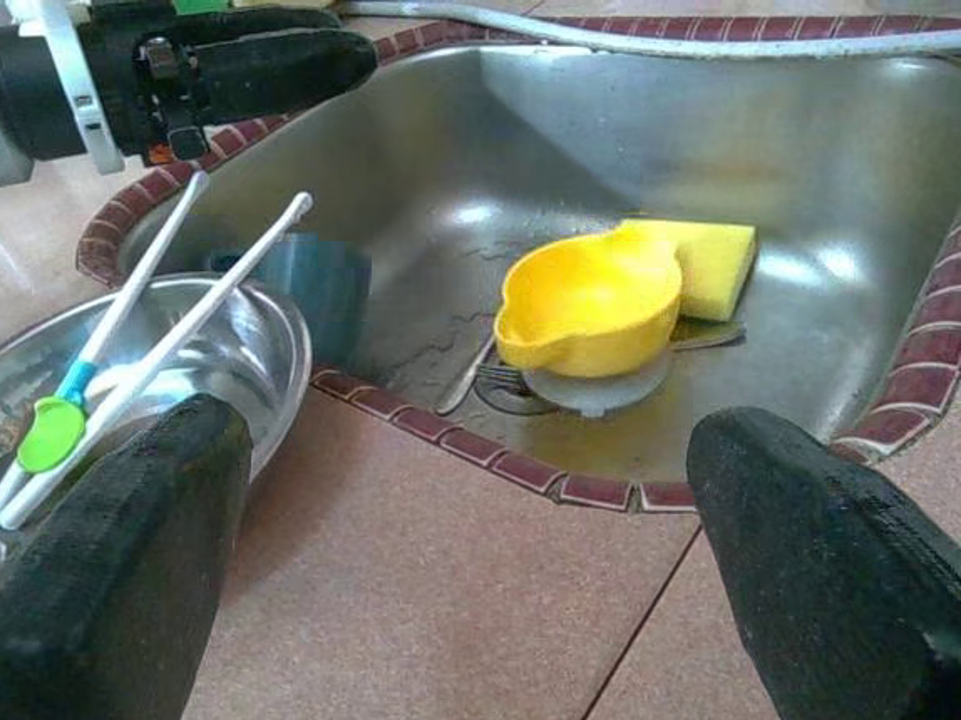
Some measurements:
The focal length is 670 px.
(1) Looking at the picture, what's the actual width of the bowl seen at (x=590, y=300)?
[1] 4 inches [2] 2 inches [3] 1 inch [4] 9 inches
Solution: [1]
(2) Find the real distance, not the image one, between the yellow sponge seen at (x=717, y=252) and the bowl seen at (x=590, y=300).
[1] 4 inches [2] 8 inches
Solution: [1]
